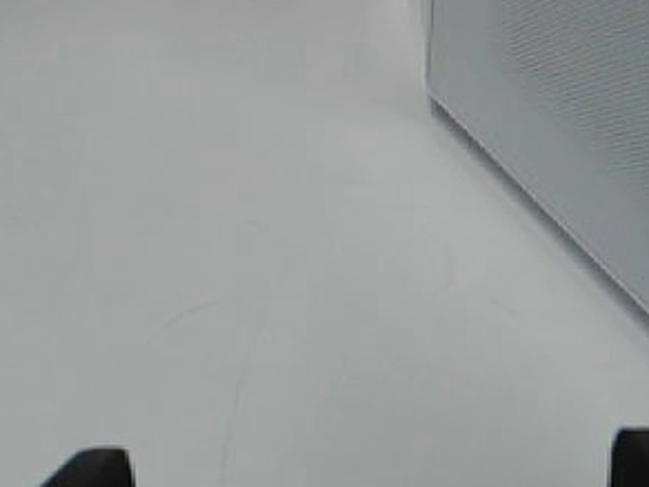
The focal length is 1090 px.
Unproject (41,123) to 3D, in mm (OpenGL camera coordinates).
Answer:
(-137, 58, -542)

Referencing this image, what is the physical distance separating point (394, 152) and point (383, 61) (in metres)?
0.072

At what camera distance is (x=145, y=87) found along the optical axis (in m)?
0.560

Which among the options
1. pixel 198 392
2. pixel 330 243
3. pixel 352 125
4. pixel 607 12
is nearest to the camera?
pixel 607 12

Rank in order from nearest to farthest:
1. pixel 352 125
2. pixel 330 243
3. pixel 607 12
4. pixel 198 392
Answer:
pixel 607 12 → pixel 198 392 → pixel 330 243 → pixel 352 125

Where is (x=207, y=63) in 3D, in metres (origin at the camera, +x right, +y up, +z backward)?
(-0.060, 0.093, -0.573)

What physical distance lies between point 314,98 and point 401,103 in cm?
4.3

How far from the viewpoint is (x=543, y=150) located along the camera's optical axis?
1.512ft

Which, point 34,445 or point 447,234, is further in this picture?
point 447,234

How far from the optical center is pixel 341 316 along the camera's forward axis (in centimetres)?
44.9

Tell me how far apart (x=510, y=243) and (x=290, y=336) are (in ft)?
0.351

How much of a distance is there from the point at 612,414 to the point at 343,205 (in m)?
0.155

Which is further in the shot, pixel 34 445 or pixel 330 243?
pixel 330 243

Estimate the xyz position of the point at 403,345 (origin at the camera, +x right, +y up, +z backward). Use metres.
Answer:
(0.032, -0.041, -0.437)

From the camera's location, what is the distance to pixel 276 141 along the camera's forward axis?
0.528m

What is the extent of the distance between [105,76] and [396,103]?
149 mm

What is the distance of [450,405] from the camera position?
0.416m

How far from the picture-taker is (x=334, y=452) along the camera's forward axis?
40.2 cm

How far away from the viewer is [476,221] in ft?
1.591

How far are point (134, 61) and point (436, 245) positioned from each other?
0.659 ft

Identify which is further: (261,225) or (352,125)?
(352,125)

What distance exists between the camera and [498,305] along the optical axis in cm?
45.0

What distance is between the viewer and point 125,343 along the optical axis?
17.43 inches
